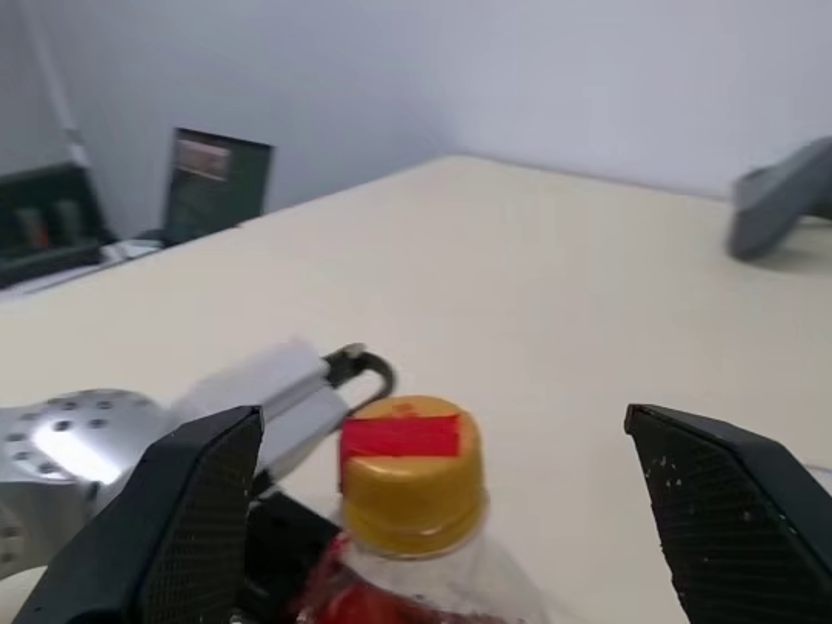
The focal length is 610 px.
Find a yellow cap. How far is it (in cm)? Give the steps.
Location: (408, 504)
Edges: (342, 474), (482, 474)
Span in pixels = 482 - 342 = 140 px
Actual span: about 2.7 cm
Distance = focal length * actual span / span in pixels = 610 * 2.7 / 140 = 11.8 cm
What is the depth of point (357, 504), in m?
0.12
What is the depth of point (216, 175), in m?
1.05
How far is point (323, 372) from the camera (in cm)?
18.3
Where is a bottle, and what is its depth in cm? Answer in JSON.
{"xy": [411, 547], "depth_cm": 11.7}
